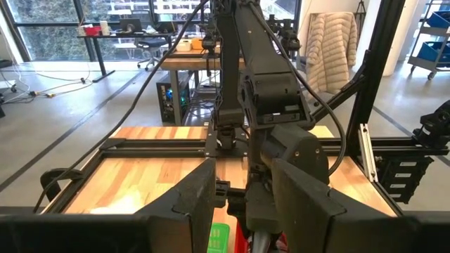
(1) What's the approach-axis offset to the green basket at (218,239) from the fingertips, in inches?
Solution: 7.9 in
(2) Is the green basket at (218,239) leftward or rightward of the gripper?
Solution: left
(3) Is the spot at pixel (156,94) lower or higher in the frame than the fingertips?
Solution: higher
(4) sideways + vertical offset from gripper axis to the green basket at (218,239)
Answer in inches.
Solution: left: 1.0 in, down: 9.9 in
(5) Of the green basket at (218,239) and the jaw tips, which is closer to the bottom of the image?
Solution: the green basket at (218,239)
